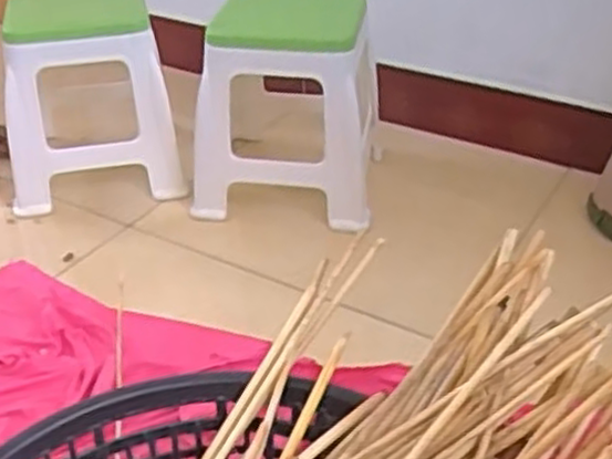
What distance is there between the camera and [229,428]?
0.746 m

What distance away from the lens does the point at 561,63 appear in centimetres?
168.0

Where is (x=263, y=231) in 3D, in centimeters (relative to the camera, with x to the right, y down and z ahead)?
(-6.9, 0.4, 133.4)

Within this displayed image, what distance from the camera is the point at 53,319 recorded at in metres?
1.133

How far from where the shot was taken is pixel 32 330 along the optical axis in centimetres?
111.2

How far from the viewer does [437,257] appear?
1.366 meters

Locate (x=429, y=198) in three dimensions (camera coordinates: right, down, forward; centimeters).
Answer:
(22.3, -5.6, 147.9)

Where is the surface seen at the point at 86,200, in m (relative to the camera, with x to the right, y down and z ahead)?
(-0.387, -0.051, 1.428)

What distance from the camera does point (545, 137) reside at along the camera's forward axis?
4.838 ft

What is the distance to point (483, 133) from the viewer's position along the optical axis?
152.1 cm

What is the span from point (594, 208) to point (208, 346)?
670mm

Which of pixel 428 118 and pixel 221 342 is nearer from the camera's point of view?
pixel 221 342

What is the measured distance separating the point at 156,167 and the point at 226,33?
11.53 inches

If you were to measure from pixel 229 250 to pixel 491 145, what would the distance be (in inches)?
21.86

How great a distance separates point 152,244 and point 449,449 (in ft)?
2.495

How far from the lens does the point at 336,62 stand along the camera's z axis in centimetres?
122.6

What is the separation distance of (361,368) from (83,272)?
0.490 metres

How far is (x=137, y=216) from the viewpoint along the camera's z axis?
137.9cm

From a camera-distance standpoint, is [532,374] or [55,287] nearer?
[532,374]

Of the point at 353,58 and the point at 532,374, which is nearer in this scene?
the point at 532,374

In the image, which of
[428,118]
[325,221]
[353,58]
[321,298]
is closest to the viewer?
[321,298]

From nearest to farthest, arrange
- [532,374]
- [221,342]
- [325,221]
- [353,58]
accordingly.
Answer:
[532,374] → [221,342] → [353,58] → [325,221]

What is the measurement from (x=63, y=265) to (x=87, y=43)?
357mm
